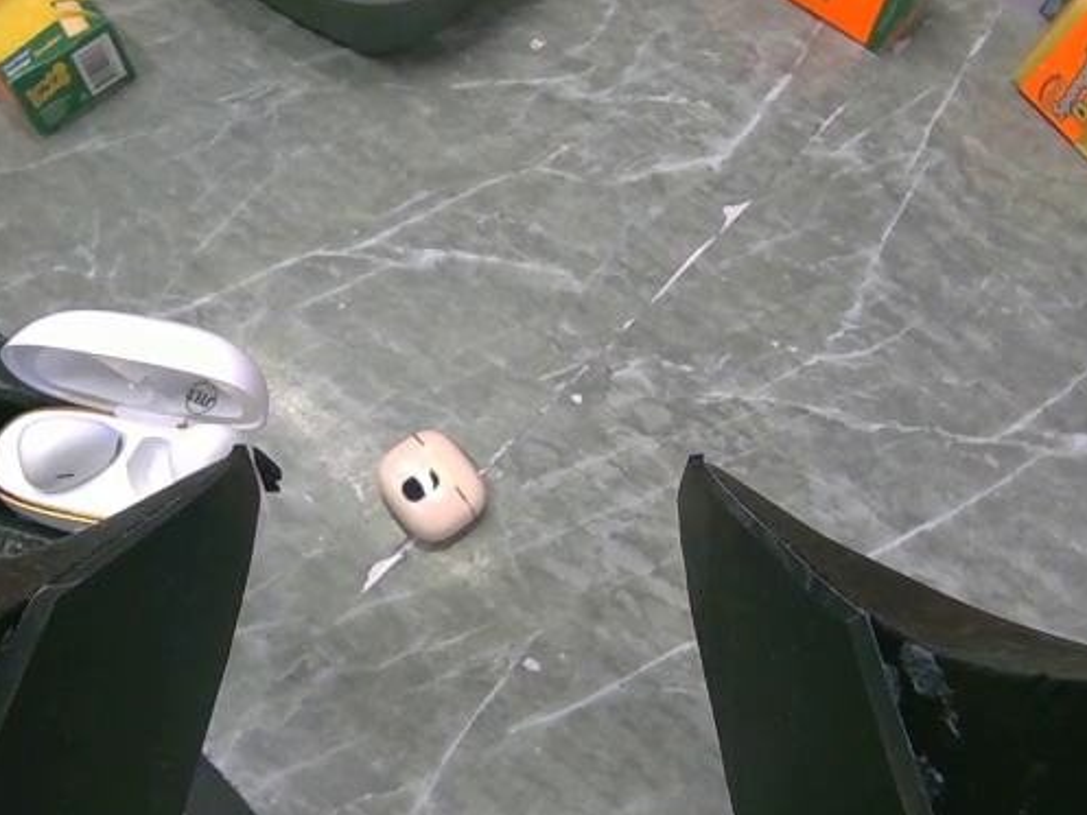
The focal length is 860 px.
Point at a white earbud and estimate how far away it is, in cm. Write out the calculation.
Location: (66, 455)
Opposite edges: (68, 421), (72, 486)
Apparent size = sqrt((72 - 68)^2 + (486 - 421)^2) = 65 px
Real size ≈ 1.3 cm
Distance from the camera = focal length * real size / apparent size = 860 * 1.3 / 65 = 17.2 cm
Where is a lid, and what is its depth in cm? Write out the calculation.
Location: (106, 359)
Opposite edges: (4, 347), (266, 385)
Apparent size = sqrt((266 - 4)^2 + (385 - 347)^2) = 265 px
Real size ≈ 5.4 cm
Distance from the camera = focal length * real size / apparent size = 860 * 5.4 / 265 = 17.5 cm
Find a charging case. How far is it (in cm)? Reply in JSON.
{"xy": [158, 379], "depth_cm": 17.5}
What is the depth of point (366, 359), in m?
0.478
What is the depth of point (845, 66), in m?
0.582
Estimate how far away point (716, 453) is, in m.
0.464
